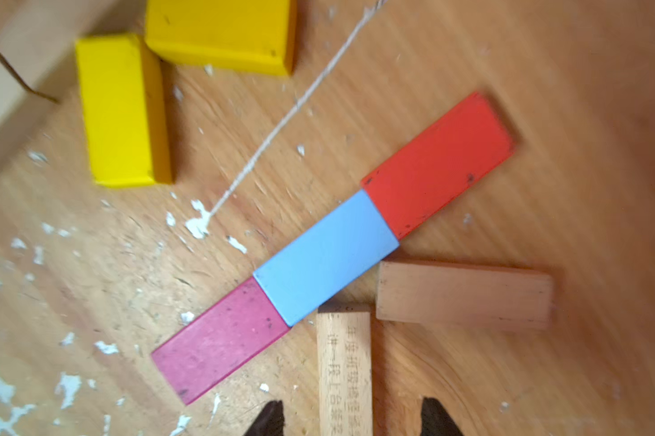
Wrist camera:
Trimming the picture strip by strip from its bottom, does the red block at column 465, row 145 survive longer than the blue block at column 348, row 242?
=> yes
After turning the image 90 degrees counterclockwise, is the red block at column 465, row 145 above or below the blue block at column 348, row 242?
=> above
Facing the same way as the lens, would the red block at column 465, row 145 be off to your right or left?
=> right
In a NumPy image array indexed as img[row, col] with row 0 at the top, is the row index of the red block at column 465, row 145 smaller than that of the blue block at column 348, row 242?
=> yes
